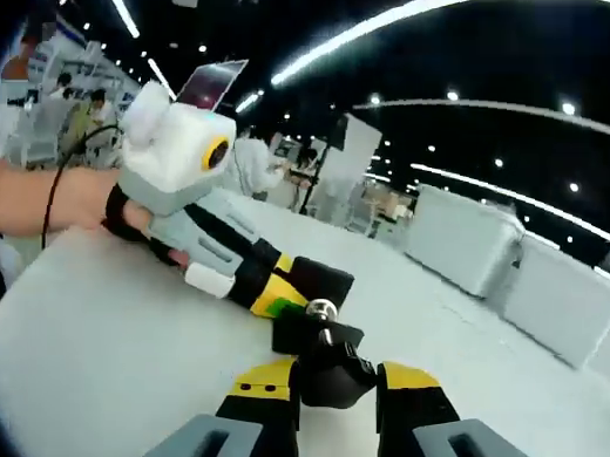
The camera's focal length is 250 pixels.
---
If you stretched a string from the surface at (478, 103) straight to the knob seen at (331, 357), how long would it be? around 361 centimeters
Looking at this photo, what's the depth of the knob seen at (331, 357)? around 10 centimeters
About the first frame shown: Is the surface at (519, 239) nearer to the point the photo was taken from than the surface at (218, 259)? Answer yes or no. no
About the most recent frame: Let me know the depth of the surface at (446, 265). around 73 centimeters
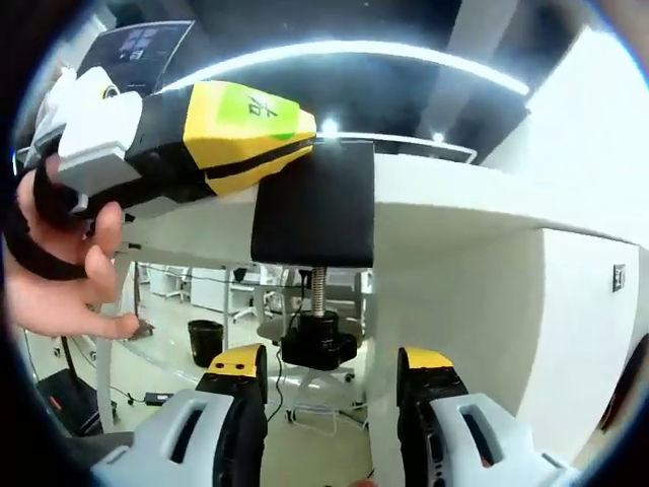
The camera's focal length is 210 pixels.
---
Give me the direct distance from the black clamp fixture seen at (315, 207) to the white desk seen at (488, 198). around 8 centimeters
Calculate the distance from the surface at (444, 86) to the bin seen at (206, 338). around 339 centimeters
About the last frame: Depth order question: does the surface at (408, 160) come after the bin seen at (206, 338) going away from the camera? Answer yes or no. no
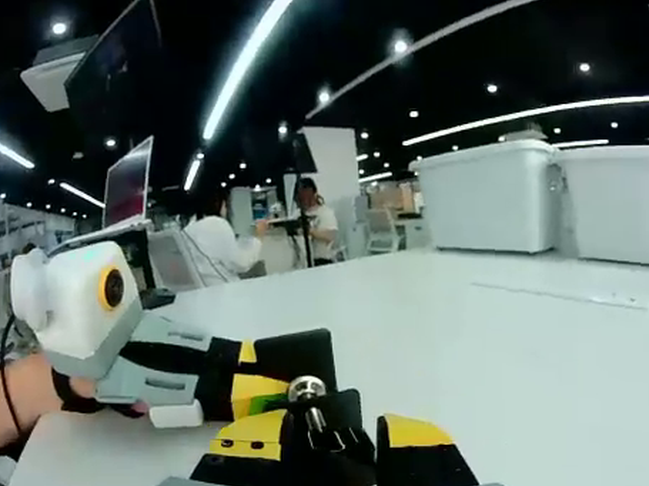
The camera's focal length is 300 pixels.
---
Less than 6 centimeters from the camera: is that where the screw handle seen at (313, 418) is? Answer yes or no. no
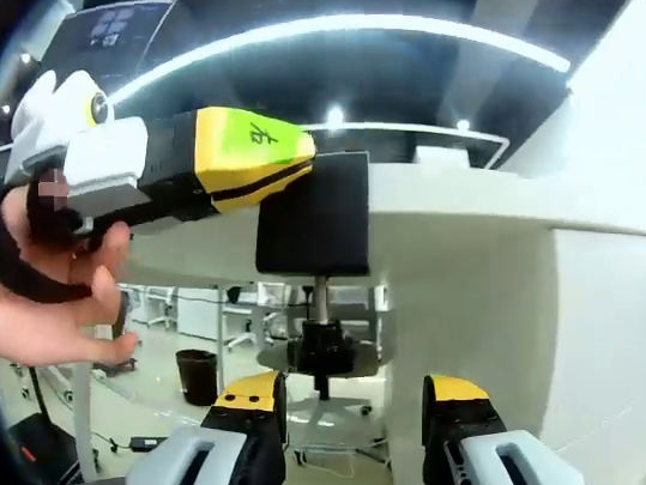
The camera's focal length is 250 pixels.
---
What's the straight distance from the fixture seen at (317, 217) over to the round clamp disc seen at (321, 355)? around 6 centimeters
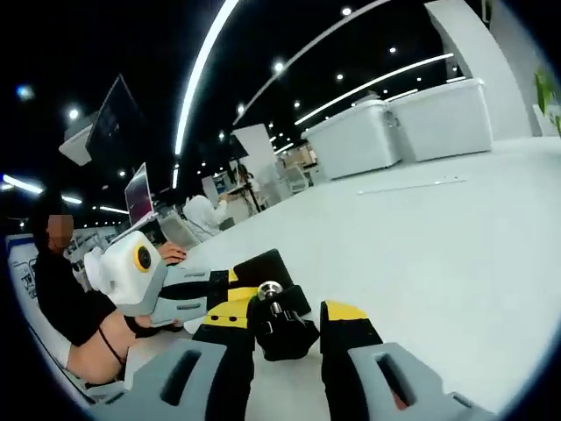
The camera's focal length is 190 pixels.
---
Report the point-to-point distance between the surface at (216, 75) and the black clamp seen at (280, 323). around 349 centimeters
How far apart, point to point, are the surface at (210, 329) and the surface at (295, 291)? around 8 centimeters
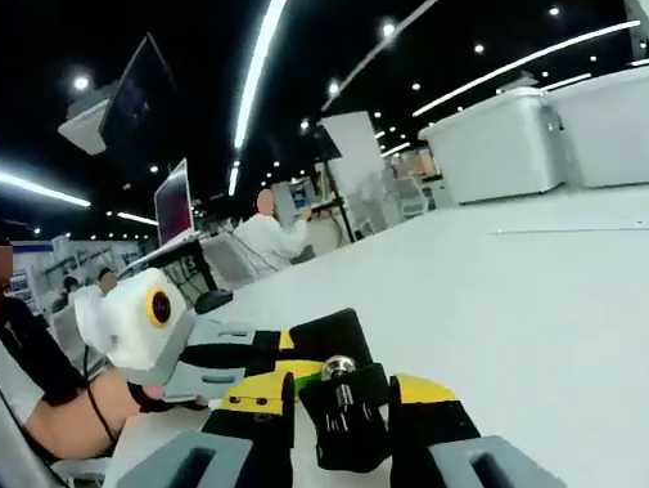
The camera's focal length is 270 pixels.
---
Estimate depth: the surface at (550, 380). around 10 centimeters
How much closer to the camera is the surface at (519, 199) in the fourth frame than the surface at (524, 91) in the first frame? 158 centimeters
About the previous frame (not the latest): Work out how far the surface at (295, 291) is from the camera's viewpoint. around 14 centimeters
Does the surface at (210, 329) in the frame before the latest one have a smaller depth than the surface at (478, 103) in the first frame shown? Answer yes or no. yes
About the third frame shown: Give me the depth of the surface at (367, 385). around 20 centimeters
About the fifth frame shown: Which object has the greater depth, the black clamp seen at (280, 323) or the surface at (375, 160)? the surface at (375, 160)
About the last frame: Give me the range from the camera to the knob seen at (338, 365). around 15 centimeters
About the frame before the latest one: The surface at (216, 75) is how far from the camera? around 234 centimeters
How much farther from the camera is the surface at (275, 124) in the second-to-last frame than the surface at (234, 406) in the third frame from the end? 475 centimeters
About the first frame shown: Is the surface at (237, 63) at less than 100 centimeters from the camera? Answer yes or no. yes
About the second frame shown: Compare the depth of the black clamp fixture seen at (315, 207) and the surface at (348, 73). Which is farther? the surface at (348, 73)
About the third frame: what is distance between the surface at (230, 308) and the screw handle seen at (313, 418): around 37 centimeters
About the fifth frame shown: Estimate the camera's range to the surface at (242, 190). around 206 centimeters
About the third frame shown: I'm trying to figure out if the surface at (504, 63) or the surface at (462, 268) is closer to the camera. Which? the surface at (462, 268)
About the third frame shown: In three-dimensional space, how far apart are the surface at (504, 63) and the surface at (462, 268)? around 410 centimeters
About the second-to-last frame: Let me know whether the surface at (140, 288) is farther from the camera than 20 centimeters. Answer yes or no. no
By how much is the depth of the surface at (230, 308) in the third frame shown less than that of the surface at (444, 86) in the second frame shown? 136 centimeters
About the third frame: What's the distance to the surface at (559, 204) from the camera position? around 60 centimeters
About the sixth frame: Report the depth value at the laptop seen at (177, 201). around 81 centimeters
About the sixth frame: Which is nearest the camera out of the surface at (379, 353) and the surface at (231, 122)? the surface at (379, 353)
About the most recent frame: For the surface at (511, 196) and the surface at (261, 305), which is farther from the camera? the surface at (511, 196)
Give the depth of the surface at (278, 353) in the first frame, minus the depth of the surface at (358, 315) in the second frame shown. -99 centimeters
